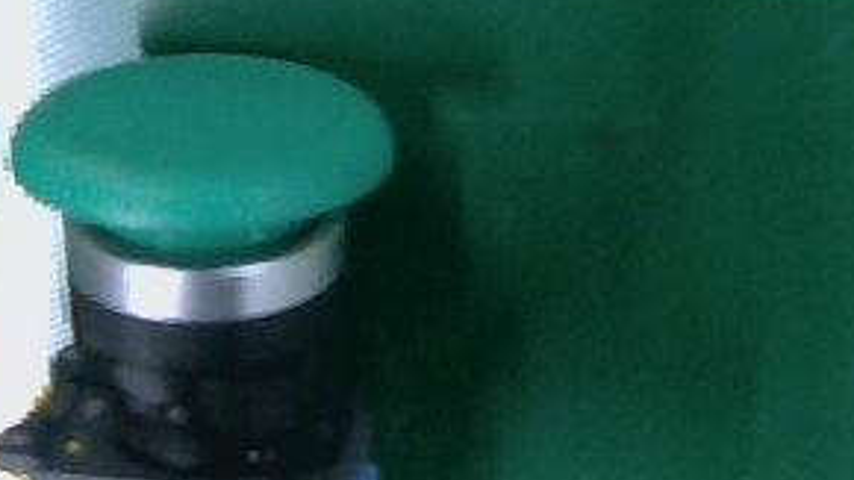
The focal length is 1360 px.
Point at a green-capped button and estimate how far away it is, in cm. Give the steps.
Position in the image: (198, 160)
Edge pixels: (16, 170), (392, 147)
Size in pixels = sqrt((392 - 16)^2 + (170 - 147)^2) = 377 px
Real size ≈ 3.8 cm
Depth = focal length * real size / size in pixels = 1360 * 3.8 / 377 = 13.7 cm
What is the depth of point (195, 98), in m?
0.147
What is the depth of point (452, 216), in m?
0.164
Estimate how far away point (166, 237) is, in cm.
13.4
